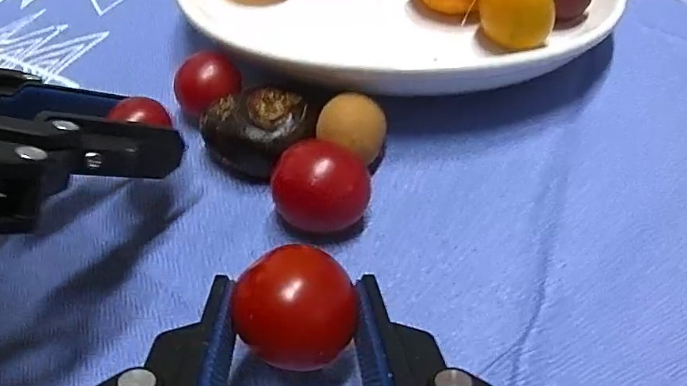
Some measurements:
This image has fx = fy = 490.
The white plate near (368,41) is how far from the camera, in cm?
23.1 centimeters.
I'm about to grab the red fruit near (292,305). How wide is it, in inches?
1.1 inches.
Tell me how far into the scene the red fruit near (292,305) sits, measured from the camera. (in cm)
10.4 centimeters.
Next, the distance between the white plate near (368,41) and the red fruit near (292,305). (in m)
0.162 meters.
